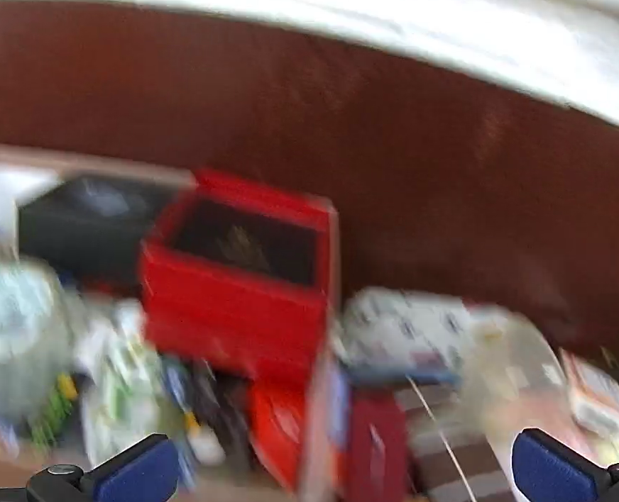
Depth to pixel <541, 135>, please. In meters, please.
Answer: ~0.376 m
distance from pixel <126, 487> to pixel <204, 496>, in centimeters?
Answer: ~7.6 cm
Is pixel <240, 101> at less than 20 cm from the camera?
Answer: no
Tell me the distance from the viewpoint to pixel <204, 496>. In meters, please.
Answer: ~0.171 m
